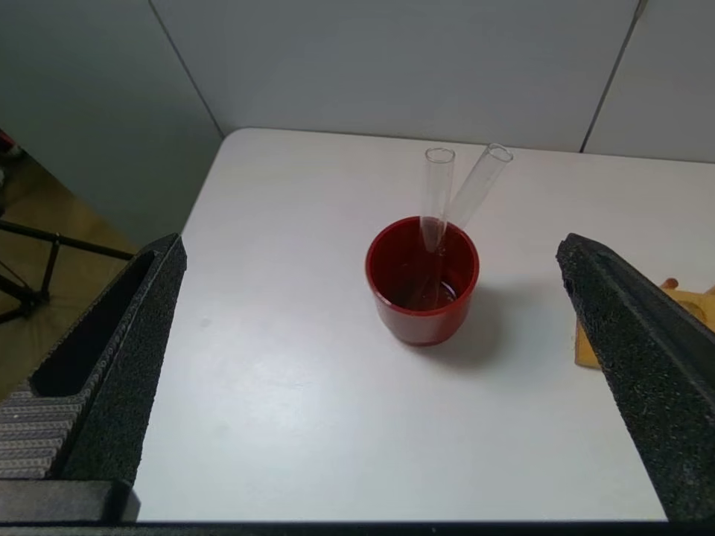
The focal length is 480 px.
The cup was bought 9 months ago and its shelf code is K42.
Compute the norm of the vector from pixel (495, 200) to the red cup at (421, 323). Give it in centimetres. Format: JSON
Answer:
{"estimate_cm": 18.7}
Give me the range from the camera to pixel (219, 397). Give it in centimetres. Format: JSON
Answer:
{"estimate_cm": 42.2}
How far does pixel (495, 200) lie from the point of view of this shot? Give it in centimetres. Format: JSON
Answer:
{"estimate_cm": 47.9}
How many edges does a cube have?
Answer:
A cube has twelve edges.
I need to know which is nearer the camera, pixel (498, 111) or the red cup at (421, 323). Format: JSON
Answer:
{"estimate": "red cup at (421, 323)"}
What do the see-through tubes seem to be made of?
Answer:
Glass
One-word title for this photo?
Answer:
Tubes
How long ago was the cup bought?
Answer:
9 months ago
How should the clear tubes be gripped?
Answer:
Gently, to avoid cracking them
